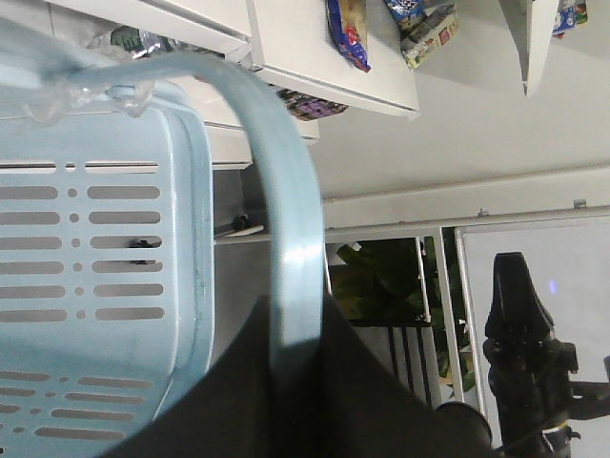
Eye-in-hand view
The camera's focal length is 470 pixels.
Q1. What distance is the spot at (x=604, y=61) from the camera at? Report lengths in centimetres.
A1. It's roughly 117 cm from the lens.

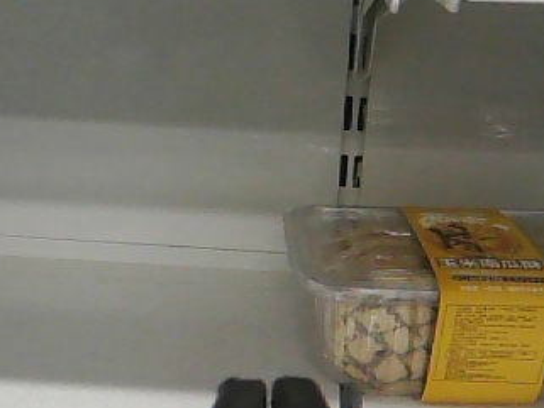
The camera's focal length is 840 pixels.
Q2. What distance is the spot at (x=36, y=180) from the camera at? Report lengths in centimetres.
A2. It's roughly 73 cm from the lens.

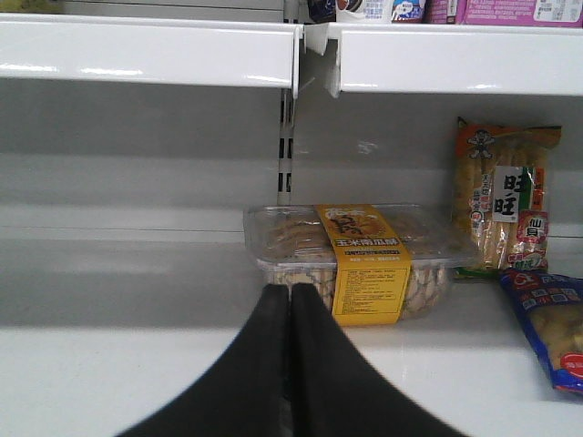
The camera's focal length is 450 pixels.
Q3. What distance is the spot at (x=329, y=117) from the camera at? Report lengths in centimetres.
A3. It's roughly 60 cm from the lens.

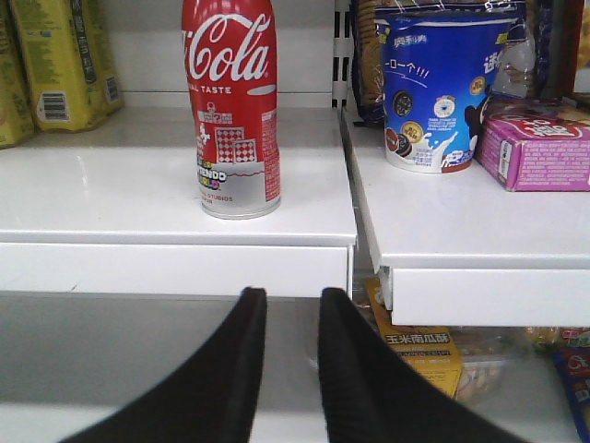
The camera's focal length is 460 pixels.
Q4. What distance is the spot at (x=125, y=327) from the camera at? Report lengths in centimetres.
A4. It's roughly 66 cm from the lens.

